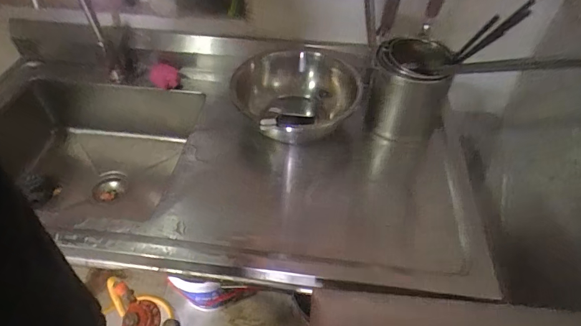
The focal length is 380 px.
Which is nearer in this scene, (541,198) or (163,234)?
(163,234)

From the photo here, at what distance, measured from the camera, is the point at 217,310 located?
4.578 ft

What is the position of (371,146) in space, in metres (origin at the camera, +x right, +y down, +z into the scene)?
(0.197, -0.040, 0.920)

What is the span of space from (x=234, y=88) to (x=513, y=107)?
2.944ft

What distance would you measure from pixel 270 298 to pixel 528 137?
993mm

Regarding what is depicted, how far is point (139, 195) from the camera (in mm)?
1378

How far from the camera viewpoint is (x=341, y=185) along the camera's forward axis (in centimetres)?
95.7

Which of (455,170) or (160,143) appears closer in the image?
(160,143)

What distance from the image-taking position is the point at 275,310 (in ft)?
4.44

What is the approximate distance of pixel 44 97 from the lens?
4.119 feet

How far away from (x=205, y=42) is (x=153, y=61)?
0.535 ft

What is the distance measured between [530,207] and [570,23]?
57.0 centimetres

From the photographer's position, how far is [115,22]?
1137 mm

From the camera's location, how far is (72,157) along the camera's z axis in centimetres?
125.4

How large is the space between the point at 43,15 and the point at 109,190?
1.932 feet

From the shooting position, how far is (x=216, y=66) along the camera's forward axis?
1.17 m

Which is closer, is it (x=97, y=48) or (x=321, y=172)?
(x=321, y=172)

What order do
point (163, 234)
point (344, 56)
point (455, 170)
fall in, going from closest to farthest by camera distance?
point (163, 234) < point (344, 56) < point (455, 170)

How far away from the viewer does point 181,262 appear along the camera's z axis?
0.68 meters

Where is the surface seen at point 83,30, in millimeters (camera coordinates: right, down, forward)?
(-607, -389, 1109)

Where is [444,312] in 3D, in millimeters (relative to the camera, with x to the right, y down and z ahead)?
(468, 455, 1150)

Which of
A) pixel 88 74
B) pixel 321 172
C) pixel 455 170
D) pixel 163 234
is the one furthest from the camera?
pixel 455 170

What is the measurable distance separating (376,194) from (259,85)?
407 millimetres
